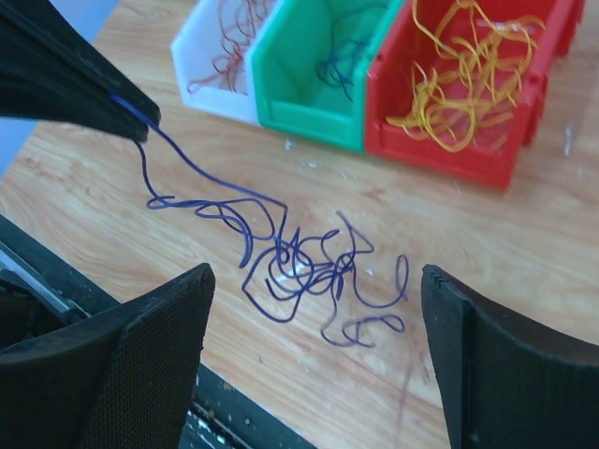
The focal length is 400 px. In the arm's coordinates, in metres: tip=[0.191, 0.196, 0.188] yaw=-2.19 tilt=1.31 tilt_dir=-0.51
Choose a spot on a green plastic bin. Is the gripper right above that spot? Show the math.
Green plastic bin: at (309, 109)
Going straight down, the gripper lands at: (414, 339)
Error right in the picture ≈ -0.069 m
Error up in the picture ≈ 0.197 m
Picture right, in the arm's axes = (cos(yaw), sin(yaw)) = (cos(-2.19), sin(-2.19)) = (-0.580, -0.814)
Picture up, in the arm's axes = (-sin(yaw), cos(yaw)) = (0.814, -0.580)
Move = error right × picture right + error up × picture up = -0.069 × (-0.580, -0.814) + 0.197 × (0.814, -0.580) = (0.200, -0.058) m
New position = tip + move = (0.191, 0.196) + (0.200, -0.058) = (0.391, 0.138) m
Length of the move = √(0.200² + (-0.058)²) = 0.208 m
Lined up (within 0.02 m)? 0.208 ≥ 0.02, so no
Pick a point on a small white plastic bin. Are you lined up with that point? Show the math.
Small white plastic bin: at (196, 47)
Going straight down, the gripper lands at: (414, 339)
Error right in the picture ≈ -0.200 m
Error up in the picture ≈ 0.308 m
Picture right, in the arm's axes = (cos(yaw), sin(yaw)) = (cos(-2.19), sin(-2.19)) = (-0.580, -0.814)
Picture up, in the arm's axes = (-sin(yaw), cos(yaw)) = (0.814, -0.580)
Move = error right × picture right + error up × picture up = -0.200 × (-0.580, -0.814) + 0.308 × (0.814, -0.580) = (0.367, -0.016) m
New position = tip + move = (0.191, 0.196) + (0.367, -0.016) = (0.558, 0.180) m
Length of the move = √(0.367² + (-0.016)²) = 0.367 m
Lined up (within 0.02 m)? 0.367 ≥ 0.02, so no
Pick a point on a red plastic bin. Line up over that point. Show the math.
Red plastic bin: at (482, 164)
Going straight down, the gripper lands at: (414, 339)
Error right in the picture ≈ 0.067 m
Error up in the picture ≈ 0.113 m
Picture right, in the arm's axes = (cos(yaw), sin(yaw)) = (cos(-2.19), sin(-2.19)) = (-0.580, -0.814)
Picture up, in the arm's axes = (-sin(yaw), cos(yaw)) = (0.814, -0.580)
Move = error right × picture right + error up × picture up = 0.067 × (-0.580, -0.814) + 0.113 × (0.814, -0.580) = (0.053, -0.120) m
New position = tip + move = (0.191, 0.196) + (0.053, -0.120) = (0.244, 0.076) m
Length of the move = √(0.053² + (-0.120)²) = 0.131 m
Lined up before moving (within 0.02 m)? 0.131 ≥ 0.02, so no
